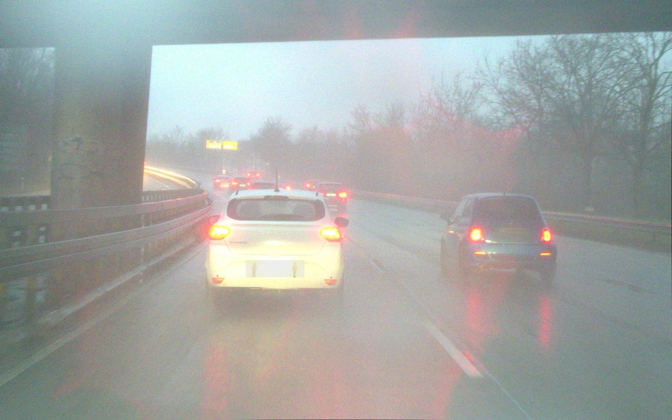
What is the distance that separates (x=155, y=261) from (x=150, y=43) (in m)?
15.6

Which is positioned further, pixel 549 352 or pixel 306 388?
pixel 549 352

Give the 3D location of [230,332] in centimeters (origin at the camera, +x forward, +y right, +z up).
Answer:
(1353, -117, -142)

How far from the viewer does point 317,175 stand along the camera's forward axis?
45.0 ft

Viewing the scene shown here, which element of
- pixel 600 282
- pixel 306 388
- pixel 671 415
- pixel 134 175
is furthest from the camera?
pixel 134 175

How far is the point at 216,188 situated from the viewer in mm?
13677

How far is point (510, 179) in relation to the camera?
1921 cm

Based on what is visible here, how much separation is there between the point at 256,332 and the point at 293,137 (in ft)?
7.39

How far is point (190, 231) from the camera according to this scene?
45.0 ft

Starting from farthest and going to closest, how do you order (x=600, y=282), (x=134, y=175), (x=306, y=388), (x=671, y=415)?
1. (x=134, y=175)
2. (x=600, y=282)
3. (x=306, y=388)
4. (x=671, y=415)

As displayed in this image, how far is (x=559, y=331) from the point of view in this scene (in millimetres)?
19030

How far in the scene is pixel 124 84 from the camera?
926 inches

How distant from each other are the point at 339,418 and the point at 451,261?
5965mm

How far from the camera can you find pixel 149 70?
92.5 feet

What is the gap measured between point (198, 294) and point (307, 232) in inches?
56.1

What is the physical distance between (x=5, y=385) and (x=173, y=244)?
15.4 ft

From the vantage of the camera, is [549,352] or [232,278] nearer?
[232,278]

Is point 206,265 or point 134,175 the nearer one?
point 206,265

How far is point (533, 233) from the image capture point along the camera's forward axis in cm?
1913

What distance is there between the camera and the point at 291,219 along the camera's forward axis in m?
13.7

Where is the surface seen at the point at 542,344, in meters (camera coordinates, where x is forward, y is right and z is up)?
(19.12, 3.32, -2.20)

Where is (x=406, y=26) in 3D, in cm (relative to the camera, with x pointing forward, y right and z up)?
(2454, 149, 365)

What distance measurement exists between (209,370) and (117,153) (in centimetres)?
1076
